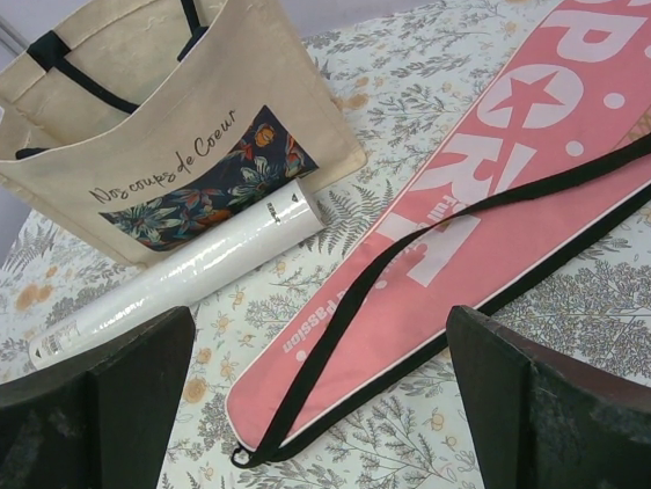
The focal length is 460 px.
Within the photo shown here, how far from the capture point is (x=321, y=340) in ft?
1.364

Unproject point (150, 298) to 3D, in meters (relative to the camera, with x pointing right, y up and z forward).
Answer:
(-0.203, -0.063, 0.521)

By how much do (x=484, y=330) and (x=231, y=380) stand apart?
0.413 m

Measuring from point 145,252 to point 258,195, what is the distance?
166mm

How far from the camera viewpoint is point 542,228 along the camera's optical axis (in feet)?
1.328

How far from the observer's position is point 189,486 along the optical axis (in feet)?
1.448

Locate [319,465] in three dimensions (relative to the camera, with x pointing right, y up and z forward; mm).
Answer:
(-6, -200, 403)

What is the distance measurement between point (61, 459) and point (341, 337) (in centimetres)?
34.7

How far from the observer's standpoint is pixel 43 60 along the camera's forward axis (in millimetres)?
494

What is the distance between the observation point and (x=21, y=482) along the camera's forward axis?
0.066 meters

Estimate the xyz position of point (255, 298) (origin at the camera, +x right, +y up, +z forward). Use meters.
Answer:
(-0.082, -0.063, 0.528)

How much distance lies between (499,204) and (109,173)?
36.3 cm

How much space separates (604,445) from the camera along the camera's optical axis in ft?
0.219

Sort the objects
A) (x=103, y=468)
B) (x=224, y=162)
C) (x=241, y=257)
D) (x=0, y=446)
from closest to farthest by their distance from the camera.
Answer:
(x=0, y=446) → (x=103, y=468) → (x=224, y=162) → (x=241, y=257)

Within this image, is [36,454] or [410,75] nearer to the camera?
[36,454]

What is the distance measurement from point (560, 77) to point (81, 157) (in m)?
0.467

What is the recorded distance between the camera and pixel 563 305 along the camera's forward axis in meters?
0.391

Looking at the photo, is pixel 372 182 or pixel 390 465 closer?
pixel 390 465

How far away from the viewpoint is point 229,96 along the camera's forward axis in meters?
0.416

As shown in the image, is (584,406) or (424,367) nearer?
(584,406)

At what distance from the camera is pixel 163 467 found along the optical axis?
463 millimetres

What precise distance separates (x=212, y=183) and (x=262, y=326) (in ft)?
0.539

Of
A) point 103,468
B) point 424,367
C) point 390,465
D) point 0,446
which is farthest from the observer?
point 424,367
